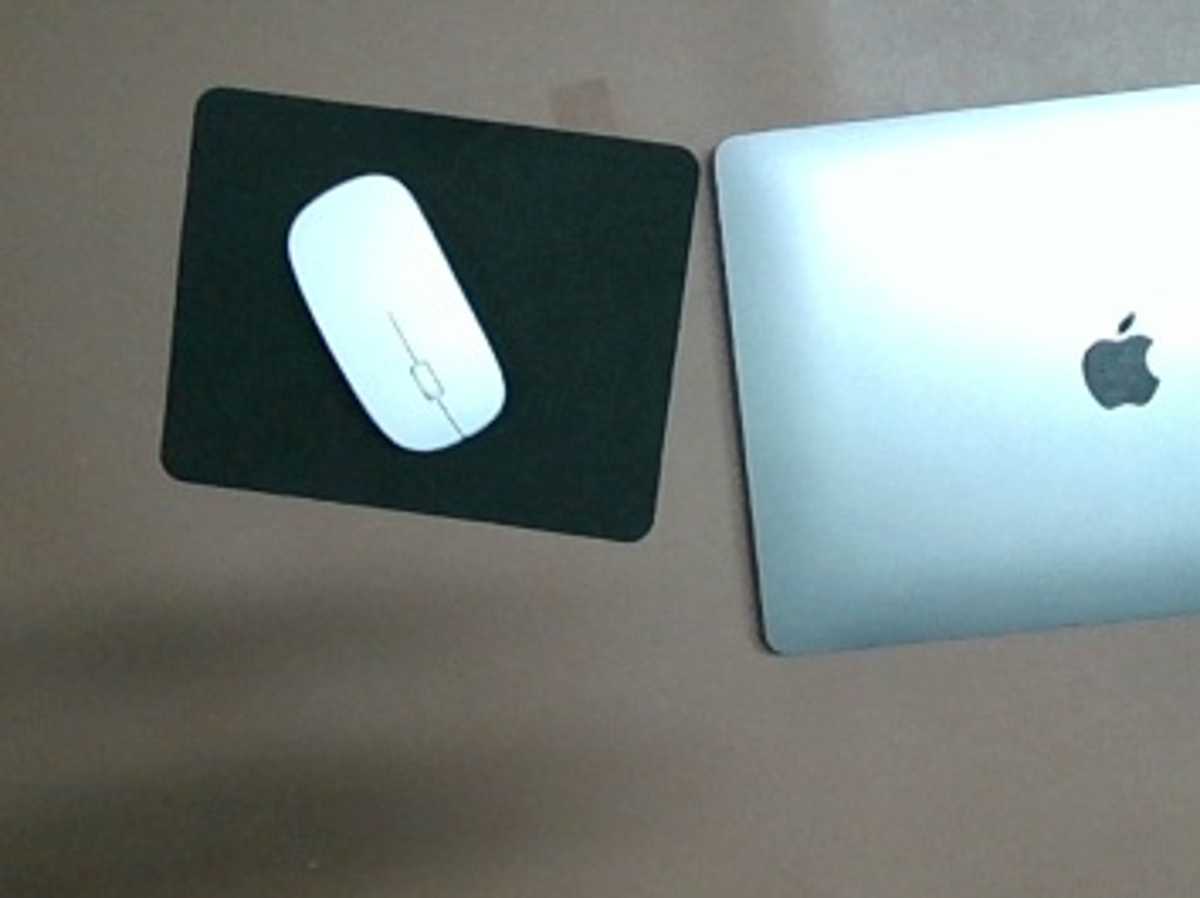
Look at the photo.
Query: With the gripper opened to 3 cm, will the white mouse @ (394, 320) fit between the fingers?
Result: No
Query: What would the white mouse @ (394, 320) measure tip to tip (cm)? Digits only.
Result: 10.9
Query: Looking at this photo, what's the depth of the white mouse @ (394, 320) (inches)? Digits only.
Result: 20.2
